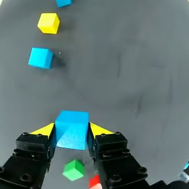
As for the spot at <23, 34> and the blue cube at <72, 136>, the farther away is the spot at <23, 34>.
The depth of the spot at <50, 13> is 17.9 cm.
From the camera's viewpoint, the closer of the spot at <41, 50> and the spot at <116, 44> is the spot at <41, 50>.
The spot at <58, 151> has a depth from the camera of 20.0 cm.
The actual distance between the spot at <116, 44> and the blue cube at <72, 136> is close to 17.6 cm.
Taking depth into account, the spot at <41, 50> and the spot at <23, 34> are 8.9 cm apart.
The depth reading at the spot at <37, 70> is 18.6 cm.
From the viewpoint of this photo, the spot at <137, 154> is 21.4 cm away.
